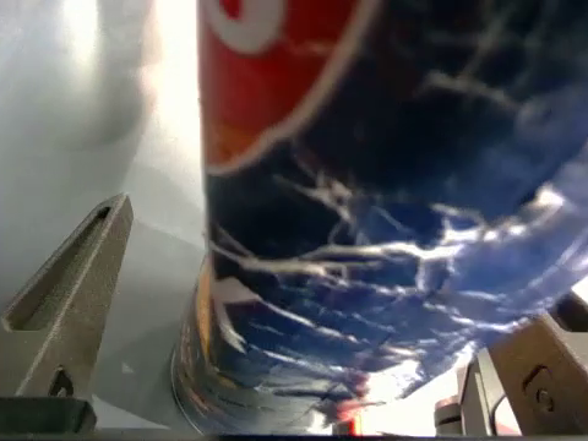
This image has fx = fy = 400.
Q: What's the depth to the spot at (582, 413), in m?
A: 0.07
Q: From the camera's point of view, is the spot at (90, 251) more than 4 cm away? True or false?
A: true
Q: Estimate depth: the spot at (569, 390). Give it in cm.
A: 8
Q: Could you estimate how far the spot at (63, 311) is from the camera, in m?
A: 0.07
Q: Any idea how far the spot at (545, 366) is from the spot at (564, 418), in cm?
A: 1
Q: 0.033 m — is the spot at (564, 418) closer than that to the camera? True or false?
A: false
